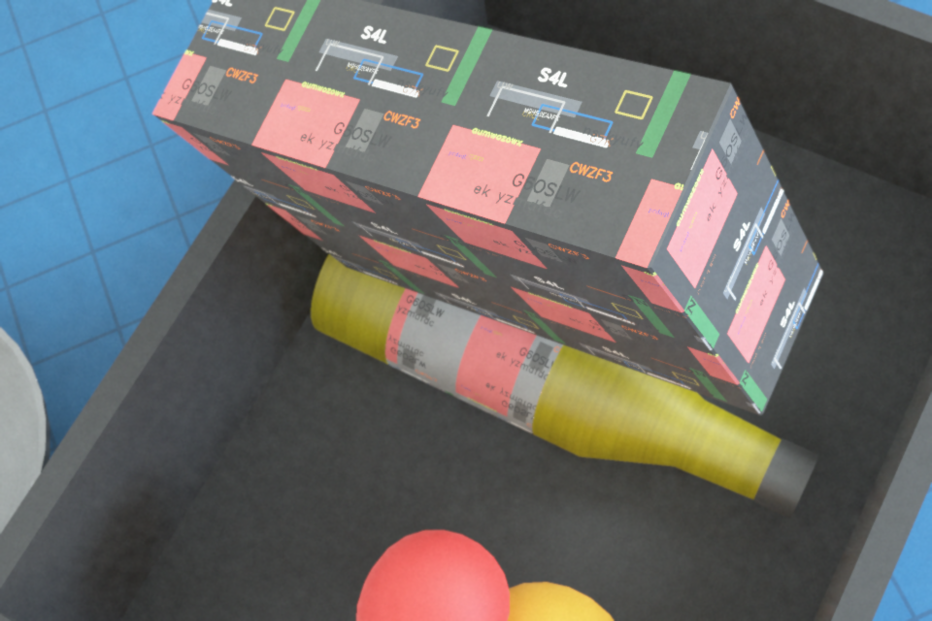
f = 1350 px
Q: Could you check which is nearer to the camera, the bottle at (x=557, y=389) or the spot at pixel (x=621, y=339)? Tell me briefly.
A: It's the spot at pixel (x=621, y=339).
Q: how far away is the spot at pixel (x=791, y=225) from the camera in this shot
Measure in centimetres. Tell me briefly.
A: It's roughly 47.1 cm from the lens.
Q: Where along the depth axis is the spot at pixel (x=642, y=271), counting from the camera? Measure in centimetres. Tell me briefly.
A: Around 39.0 cm.
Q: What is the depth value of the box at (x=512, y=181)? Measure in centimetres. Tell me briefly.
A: It's roughly 41.3 cm from the lens.
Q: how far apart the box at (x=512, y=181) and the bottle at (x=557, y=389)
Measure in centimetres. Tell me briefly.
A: About 18.5 cm.
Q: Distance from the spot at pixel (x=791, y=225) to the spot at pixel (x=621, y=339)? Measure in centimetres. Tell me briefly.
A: Around 7.2 cm, point to point.
